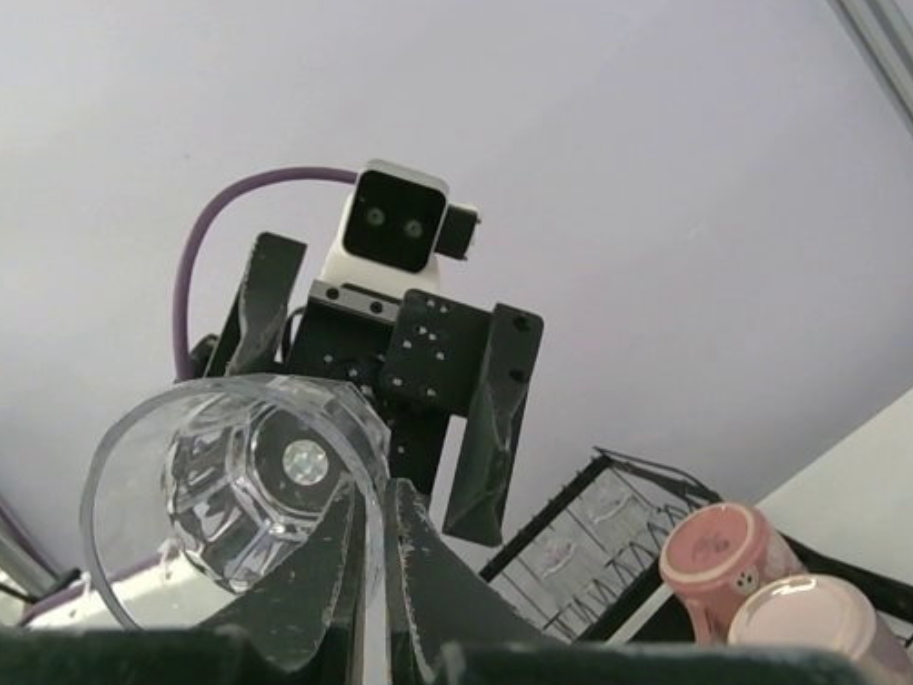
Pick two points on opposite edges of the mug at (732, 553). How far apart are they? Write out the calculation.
True span ~ 8.3 cm
Endpoints: (680, 601), (768, 522)
Span in the image = sqrt((768 - 680)**2 + (601 - 522)**2) = 118 px
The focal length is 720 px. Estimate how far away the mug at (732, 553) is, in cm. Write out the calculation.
Distance from the camera = focal length * true span / span in the image = 720 * 8.3 / 118 = 50.6 cm
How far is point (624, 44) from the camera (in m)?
0.672
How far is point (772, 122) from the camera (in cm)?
69.3
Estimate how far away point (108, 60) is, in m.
0.667
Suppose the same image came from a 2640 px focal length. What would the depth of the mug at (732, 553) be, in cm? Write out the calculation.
Distance from the camera = focal length * true span / span in the image = 2640 * 8.3 / 118 = 185.7 cm
